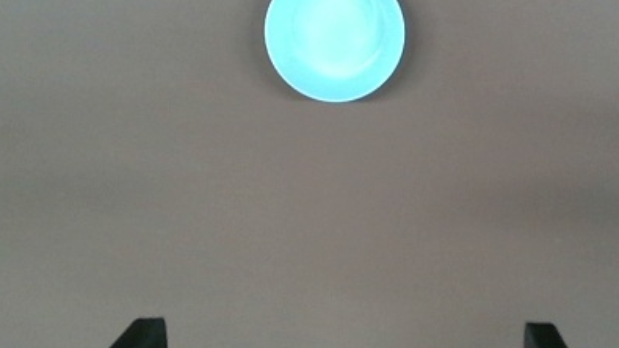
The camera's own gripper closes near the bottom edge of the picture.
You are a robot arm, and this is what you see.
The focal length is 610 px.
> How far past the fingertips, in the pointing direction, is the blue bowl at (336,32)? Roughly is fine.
410 mm
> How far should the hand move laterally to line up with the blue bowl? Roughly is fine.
36 mm left
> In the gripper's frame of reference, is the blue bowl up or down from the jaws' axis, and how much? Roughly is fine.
90 mm up
